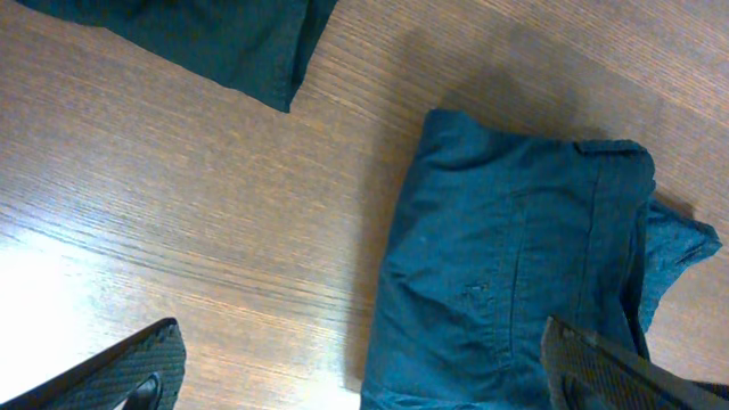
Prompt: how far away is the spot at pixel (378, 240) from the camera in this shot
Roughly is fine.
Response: 302 mm

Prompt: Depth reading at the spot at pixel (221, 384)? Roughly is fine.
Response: 319 mm

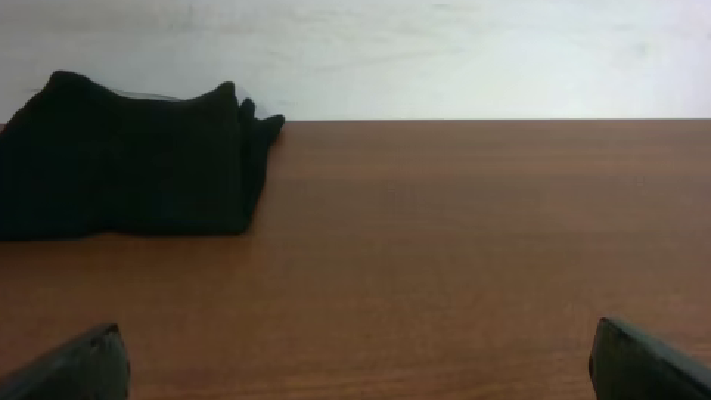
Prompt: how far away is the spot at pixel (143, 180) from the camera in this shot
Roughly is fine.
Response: 440 mm

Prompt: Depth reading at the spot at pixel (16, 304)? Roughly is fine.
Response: 343 mm

